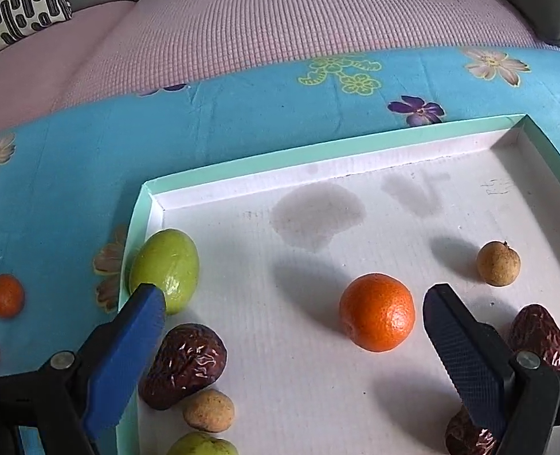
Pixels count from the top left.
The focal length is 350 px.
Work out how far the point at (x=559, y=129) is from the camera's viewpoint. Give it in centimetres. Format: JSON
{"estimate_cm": 23.2}

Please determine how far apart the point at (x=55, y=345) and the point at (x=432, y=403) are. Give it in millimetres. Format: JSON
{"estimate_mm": 238}

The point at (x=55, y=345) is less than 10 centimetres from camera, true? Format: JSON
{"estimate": false}

